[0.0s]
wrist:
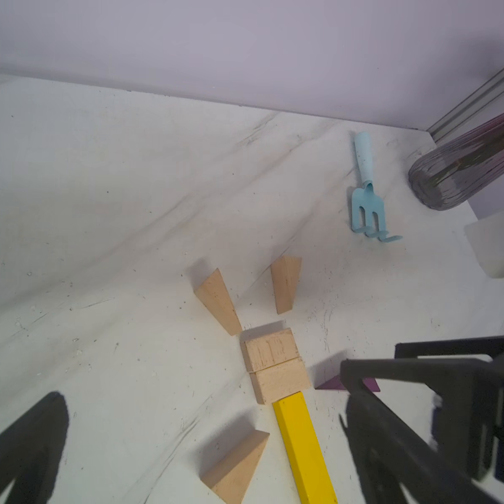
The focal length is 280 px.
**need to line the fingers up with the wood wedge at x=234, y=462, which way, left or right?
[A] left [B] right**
B

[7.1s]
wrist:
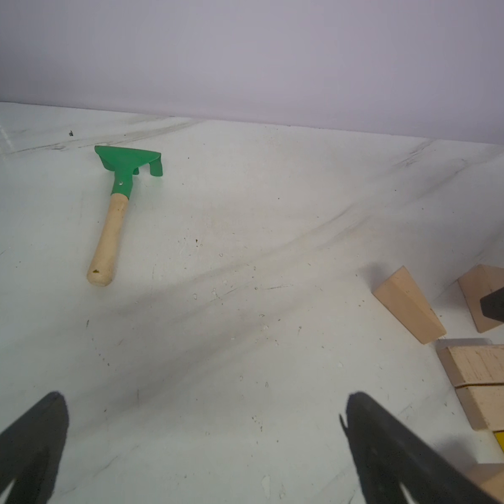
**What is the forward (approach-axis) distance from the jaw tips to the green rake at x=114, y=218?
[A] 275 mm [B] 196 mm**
B

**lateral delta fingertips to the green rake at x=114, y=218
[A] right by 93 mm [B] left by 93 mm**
B

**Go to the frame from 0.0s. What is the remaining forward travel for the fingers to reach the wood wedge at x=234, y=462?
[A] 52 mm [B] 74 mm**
B

